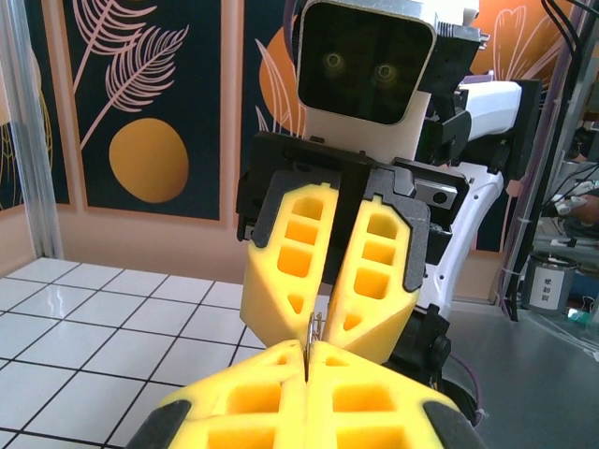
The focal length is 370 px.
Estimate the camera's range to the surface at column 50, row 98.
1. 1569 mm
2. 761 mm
2.
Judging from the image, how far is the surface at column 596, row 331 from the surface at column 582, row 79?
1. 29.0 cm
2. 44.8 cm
2.
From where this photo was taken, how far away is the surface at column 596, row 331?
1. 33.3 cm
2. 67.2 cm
2.
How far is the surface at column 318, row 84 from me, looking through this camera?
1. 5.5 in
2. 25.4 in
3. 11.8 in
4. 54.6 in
1.
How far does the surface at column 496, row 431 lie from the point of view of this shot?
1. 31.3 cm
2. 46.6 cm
2.
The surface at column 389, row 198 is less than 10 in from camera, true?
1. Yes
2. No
1.
